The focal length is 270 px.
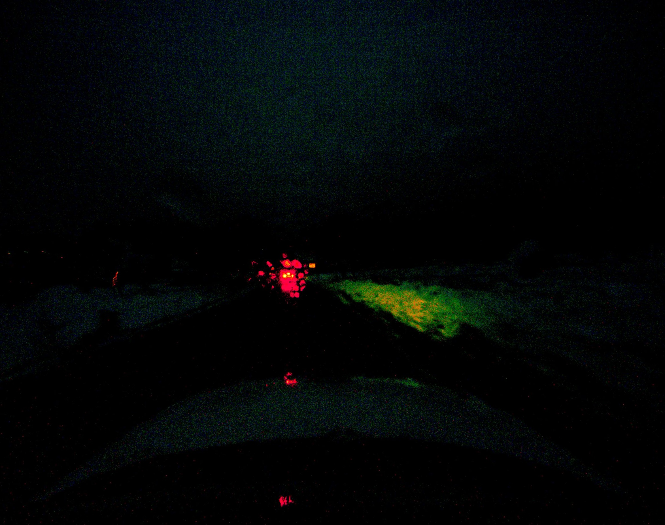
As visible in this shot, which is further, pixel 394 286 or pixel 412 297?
pixel 394 286

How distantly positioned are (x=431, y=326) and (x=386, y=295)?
5331mm

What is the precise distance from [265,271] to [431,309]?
225ft

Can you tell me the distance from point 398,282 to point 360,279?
31.3 feet

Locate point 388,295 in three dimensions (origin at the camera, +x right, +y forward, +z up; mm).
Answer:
(2230, 10973, -1308)

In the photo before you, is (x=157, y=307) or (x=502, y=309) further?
(x=157, y=307)

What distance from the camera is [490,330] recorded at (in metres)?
4.60

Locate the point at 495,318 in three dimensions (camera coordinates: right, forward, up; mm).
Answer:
(2911, 4965, -981)

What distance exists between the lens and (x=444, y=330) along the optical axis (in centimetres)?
533

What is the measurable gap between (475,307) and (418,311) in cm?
169

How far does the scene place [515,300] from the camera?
207 inches

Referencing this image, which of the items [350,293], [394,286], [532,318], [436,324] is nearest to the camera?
[532,318]

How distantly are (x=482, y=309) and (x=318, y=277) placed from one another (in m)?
35.7

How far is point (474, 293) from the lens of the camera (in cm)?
665

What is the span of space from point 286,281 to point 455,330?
40.0m

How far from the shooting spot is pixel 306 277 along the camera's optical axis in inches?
1624

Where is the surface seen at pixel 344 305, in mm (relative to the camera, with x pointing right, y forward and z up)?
(581, 12754, -1990)

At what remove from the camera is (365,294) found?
1380cm

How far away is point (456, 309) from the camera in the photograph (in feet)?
20.3

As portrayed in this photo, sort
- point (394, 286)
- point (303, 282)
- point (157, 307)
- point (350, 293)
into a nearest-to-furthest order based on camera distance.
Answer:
1. point (394, 286)
2. point (350, 293)
3. point (157, 307)
4. point (303, 282)

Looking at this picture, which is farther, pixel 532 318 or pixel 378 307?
pixel 378 307

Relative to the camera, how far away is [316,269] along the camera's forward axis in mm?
40926

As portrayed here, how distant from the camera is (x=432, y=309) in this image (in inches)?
271
